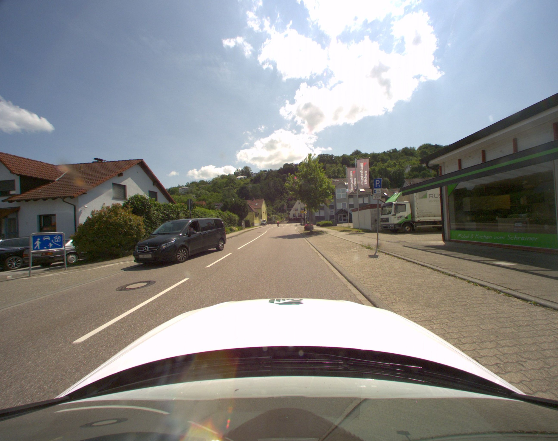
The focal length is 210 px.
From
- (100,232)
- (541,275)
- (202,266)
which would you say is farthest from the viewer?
(100,232)

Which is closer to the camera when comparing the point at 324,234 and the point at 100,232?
the point at 100,232

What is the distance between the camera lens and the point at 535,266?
490 centimetres

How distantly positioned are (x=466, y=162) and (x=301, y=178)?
1530 centimetres

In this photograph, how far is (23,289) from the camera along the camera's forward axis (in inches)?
235

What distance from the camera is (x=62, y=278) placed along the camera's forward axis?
7.02 meters

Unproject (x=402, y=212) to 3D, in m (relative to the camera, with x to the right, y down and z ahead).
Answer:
(9.48, -0.55, 16.52)

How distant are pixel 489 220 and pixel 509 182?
1.77 meters

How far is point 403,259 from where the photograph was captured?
21.7ft

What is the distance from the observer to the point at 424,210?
16.3m

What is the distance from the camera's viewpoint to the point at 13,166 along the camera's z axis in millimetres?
14799

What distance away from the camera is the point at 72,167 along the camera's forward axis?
794 inches

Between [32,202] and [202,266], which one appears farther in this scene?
[32,202]

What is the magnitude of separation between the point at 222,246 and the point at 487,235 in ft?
40.0

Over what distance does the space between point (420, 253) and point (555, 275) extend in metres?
3.17

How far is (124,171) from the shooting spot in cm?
1894

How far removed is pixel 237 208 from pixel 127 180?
856 inches

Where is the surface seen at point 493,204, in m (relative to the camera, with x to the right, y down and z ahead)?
(9.94, -0.67, 9.85)

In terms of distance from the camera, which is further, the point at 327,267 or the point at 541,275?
the point at 327,267

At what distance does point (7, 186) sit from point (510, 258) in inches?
1126

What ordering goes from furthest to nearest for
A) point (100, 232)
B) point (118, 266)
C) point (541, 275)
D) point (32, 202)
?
1. point (32, 202)
2. point (100, 232)
3. point (118, 266)
4. point (541, 275)

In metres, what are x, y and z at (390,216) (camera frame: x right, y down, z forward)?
(8.66, -0.23, 16.79)

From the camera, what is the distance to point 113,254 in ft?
38.2
